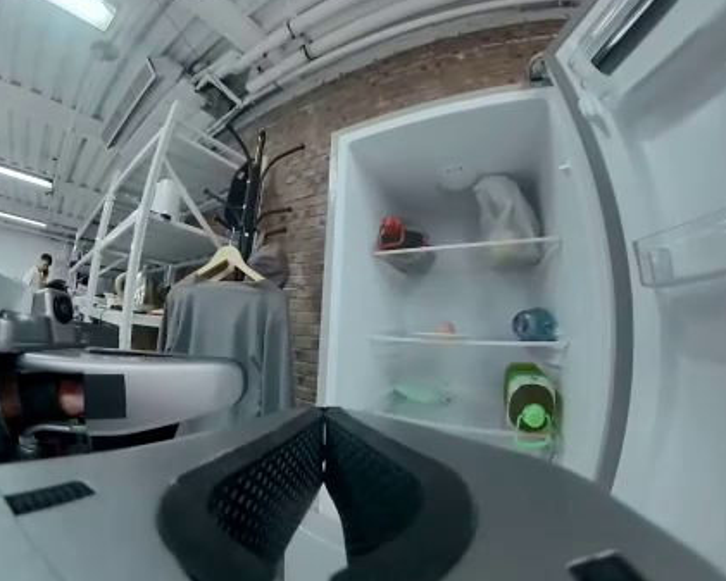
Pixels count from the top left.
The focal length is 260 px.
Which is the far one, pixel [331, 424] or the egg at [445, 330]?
It's the egg at [445, 330].
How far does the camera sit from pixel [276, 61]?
I'd estimate 1.192 metres.
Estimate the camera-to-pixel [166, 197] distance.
0.987 metres from the camera.
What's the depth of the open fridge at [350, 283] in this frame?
The camera is 0.522 metres from the open fridge at [350, 283].
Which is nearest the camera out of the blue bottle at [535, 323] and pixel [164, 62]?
It looks like the blue bottle at [535, 323] is nearer.
